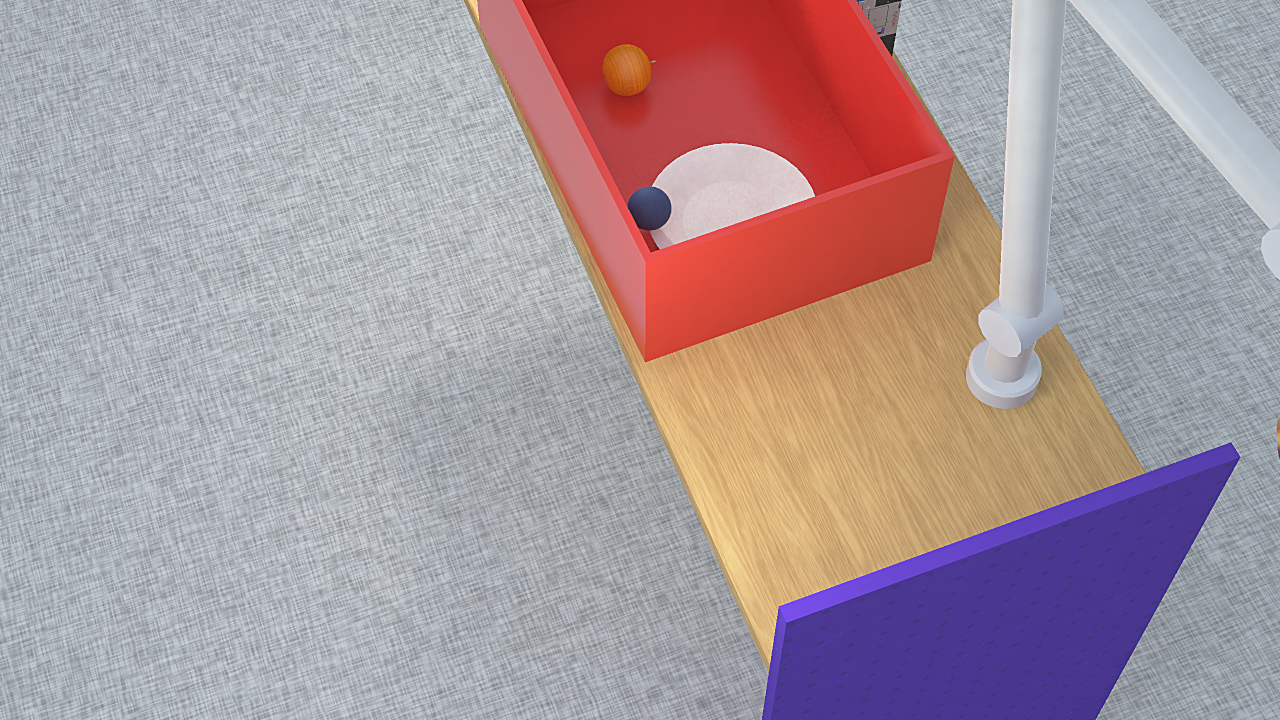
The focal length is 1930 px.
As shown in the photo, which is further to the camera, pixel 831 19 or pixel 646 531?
pixel 646 531

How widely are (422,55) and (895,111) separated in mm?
1345

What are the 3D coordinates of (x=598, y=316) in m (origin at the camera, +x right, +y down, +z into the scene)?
(-0.069, -0.073, 3.221)

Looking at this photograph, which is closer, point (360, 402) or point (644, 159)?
point (644, 159)

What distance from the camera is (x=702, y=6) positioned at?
271.5 centimetres

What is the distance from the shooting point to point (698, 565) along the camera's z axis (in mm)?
2981

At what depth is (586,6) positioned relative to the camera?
271.5cm

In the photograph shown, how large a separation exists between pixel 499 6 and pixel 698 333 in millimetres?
515

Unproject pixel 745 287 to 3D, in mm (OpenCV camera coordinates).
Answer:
(129, -89, 2358)

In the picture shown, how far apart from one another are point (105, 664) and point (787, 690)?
120.5 cm

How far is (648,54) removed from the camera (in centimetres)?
266.9

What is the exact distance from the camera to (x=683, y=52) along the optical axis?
2671 millimetres

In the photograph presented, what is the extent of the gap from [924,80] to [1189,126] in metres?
1.738

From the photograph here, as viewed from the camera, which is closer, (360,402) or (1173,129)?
(360,402)

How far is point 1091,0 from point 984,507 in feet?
2.360

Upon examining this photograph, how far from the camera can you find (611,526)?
3016 mm

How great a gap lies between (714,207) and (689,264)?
0.919 feet

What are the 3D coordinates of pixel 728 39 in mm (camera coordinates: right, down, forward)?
(123, -446, 2683)

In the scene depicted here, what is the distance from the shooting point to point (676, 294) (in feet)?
7.570

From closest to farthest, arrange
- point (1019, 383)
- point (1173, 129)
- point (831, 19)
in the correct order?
point (1019, 383) < point (831, 19) < point (1173, 129)

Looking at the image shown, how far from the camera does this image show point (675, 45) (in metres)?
2.678

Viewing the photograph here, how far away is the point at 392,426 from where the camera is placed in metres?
3.110

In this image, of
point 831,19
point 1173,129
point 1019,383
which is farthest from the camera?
point 1173,129
